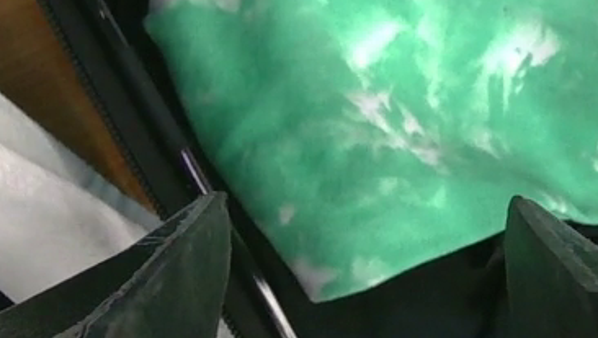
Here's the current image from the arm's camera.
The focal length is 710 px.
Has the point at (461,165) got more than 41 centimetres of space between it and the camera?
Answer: no
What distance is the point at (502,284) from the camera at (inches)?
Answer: 9.5 inches
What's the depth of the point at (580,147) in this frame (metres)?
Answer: 0.259 metres
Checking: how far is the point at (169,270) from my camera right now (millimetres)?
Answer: 106 millimetres
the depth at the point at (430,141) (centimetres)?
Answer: 22.1 centimetres
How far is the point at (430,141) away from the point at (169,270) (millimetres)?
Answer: 132 millimetres
